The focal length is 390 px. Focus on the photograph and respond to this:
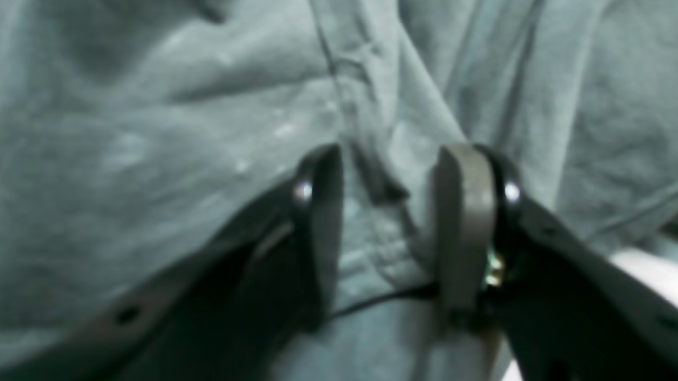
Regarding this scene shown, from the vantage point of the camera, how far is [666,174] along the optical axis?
0.364ft

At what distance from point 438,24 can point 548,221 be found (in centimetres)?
7.3

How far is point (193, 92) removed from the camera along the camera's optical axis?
0.403 feet

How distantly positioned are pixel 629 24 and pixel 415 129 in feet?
0.234

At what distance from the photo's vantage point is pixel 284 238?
0.284 ft

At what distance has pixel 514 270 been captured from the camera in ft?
0.269

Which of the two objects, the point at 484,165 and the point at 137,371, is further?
the point at 484,165

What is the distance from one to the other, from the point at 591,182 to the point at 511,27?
0.056 meters

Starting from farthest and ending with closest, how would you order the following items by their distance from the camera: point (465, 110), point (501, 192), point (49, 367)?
point (465, 110), point (501, 192), point (49, 367)

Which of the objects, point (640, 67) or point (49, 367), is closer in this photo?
point (49, 367)

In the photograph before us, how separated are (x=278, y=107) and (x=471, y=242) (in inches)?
2.78

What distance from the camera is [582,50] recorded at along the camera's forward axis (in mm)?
105

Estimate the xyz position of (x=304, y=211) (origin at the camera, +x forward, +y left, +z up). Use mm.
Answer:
(88, 7, -5)

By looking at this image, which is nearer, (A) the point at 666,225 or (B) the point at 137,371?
(B) the point at 137,371

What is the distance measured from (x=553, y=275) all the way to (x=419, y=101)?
63 mm

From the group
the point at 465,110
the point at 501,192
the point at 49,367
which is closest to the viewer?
the point at 49,367

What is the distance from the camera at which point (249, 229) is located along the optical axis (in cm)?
8.2

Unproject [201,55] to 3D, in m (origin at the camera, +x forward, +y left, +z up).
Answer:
(0.121, 0.039, 0.039)

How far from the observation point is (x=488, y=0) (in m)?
0.118

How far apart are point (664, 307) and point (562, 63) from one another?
79 mm

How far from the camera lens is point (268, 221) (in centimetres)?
8.5

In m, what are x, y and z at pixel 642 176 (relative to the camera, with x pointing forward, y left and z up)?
(0.113, -0.097, 0.004)

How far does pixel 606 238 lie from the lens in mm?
121
